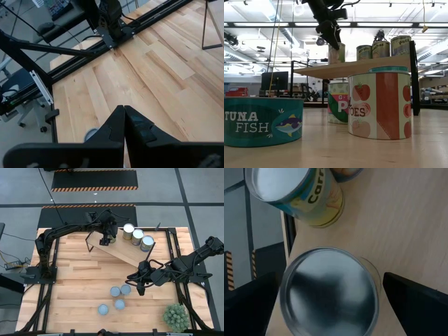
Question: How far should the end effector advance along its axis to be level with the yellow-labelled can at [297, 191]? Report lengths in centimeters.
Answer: roughly 3 cm

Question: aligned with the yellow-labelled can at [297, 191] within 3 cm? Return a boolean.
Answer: false

